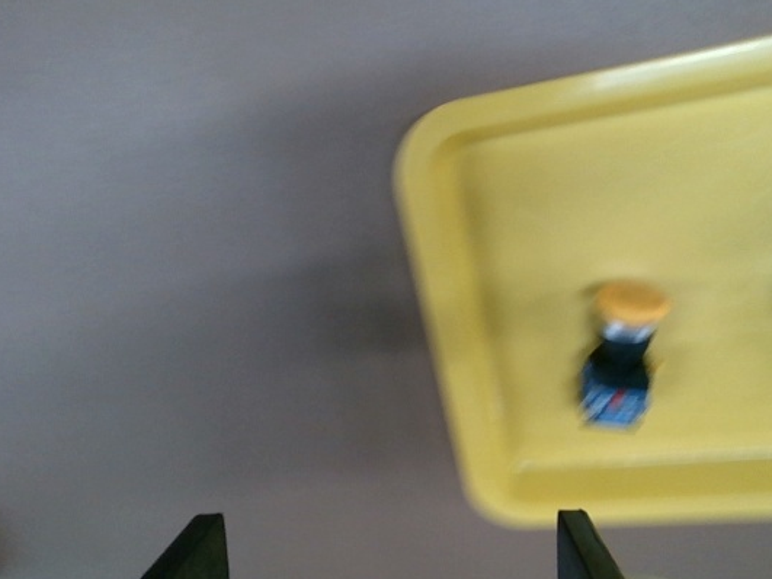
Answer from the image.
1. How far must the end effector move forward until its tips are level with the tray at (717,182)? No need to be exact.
0.13 m from the fingertips.
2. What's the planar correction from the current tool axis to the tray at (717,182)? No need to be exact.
Go 0.16 m right and 0.11 m up.
